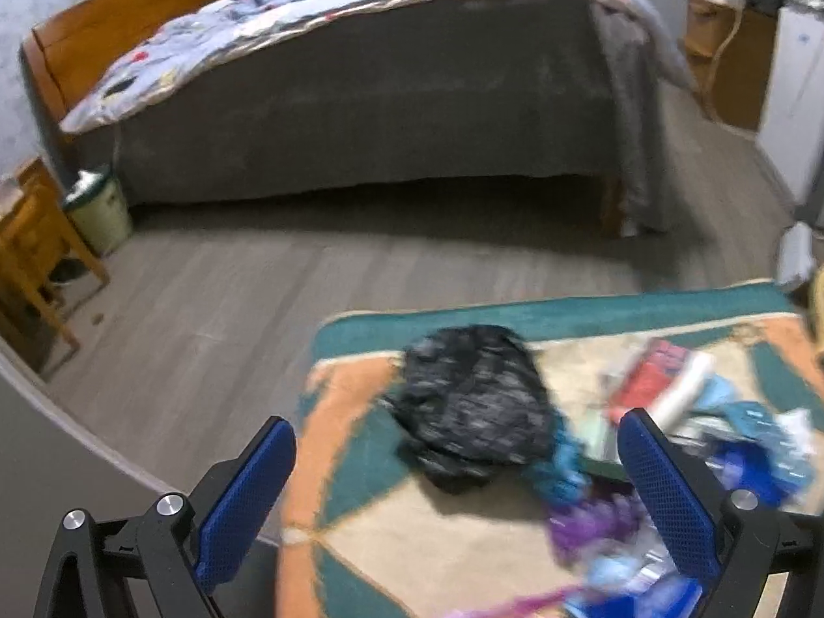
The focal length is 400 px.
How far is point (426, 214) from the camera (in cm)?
90.1
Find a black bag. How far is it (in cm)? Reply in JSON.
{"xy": [470, 403], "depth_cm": 28.6}
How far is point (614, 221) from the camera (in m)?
0.774
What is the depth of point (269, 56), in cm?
67.9
